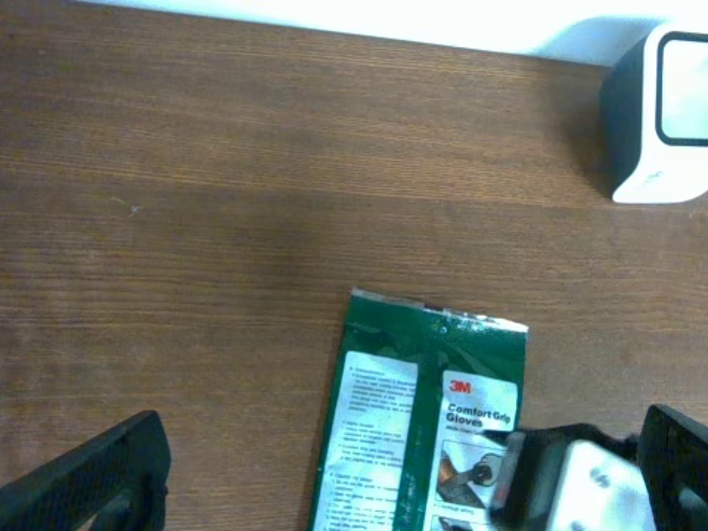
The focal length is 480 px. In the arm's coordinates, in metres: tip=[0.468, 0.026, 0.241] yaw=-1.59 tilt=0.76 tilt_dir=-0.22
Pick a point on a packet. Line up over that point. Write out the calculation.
Packet: at (427, 390)
Going straight down, the gripper lands at: (338, 415)
Error right in the picture ≈ 0.063 m
Error up in the picture ≈ 0.017 m
Picture right, in the arm's axes = (cos(yaw), sin(yaw)) = (cos(-1.59), sin(-1.59)) = (-0.019, -1.000)
Picture up, in the arm's axes = (-sin(yaw), cos(yaw)) = (1.000, -0.019)
Move = error right × picture right + error up × picture up = 0.063 × (-0.019, -1.000) + 0.017 × (1.000, -0.019) = (0.016, -0.063) m
Target = tip + move = (0.468, 0.026) + (0.016, -0.063) = (0.484, -0.037) m
Length of the move = √(0.016² + (-0.063)²) = 0.065 m
Lined up before the move (within 0.02 m)? 0.065 ≥ 0.02, so no
